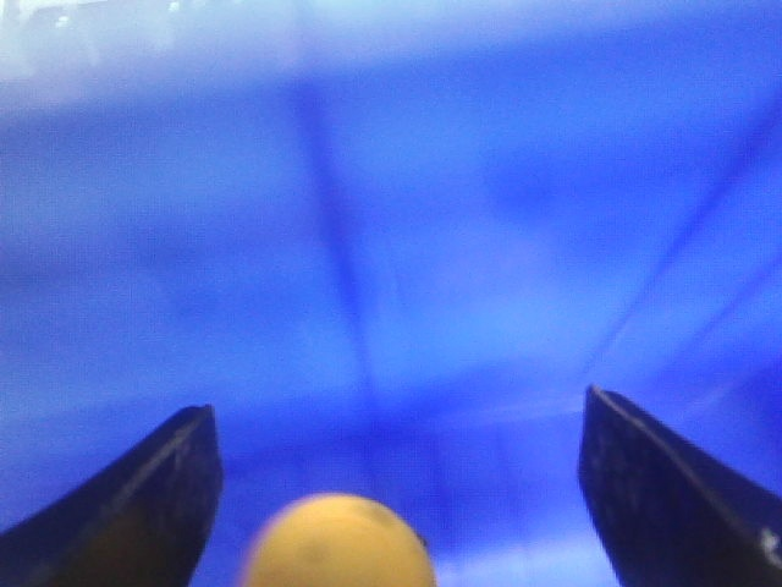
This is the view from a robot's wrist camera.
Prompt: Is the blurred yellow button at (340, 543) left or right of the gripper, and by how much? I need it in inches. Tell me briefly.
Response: About 0.5 inches left, I think.

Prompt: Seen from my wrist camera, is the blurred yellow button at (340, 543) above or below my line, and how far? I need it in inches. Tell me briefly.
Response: Nudge it 0.9 inches down.

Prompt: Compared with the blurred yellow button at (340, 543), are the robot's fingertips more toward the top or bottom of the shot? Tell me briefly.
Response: The robot's fingertips are closer to the top edge than the blurred yellow button at (340, 543).

